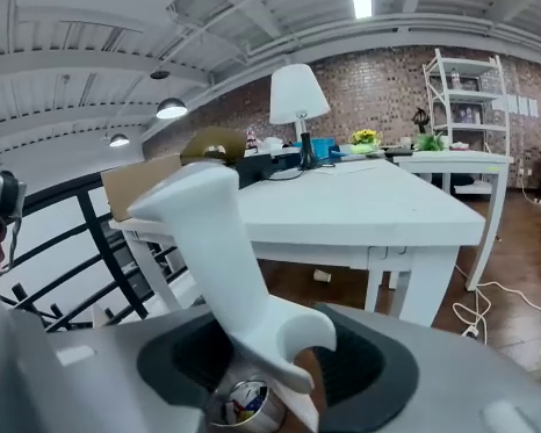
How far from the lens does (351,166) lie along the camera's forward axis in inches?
20.70

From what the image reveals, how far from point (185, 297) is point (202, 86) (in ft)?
13.361

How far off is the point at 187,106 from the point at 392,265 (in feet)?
16.814

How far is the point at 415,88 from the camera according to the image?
5.971ft

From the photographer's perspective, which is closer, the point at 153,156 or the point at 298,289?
the point at 298,289

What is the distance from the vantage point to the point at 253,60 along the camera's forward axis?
244.7 cm

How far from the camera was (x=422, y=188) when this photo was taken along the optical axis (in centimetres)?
19.6

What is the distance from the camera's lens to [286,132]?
3050 mm

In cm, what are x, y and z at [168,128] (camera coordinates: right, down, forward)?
(-296.2, -255.1, 441.1)

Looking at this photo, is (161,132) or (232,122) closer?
(232,122)

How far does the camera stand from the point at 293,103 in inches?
19.49

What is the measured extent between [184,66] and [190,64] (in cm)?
15.2

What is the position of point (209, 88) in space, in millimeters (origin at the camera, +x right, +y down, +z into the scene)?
(-1317, -2712, 3162)

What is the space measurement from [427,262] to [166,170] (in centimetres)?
58.1

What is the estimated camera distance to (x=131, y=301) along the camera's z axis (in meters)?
0.817

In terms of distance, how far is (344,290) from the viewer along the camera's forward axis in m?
0.987

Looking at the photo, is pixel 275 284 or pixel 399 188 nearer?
pixel 399 188

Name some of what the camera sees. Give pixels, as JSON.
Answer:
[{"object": "trash can", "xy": [242, 409]}]
